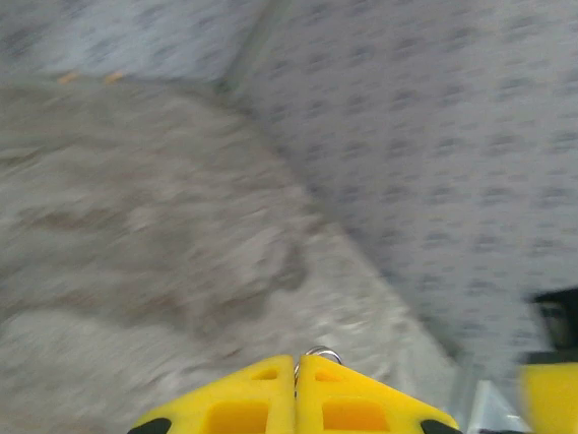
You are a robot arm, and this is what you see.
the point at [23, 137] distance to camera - 462 millimeters
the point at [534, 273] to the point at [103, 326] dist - 668 millimeters
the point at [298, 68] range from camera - 809 millimeters
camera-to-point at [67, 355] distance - 344 millimeters
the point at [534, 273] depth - 673 millimeters
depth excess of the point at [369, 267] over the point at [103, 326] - 355 millimeters
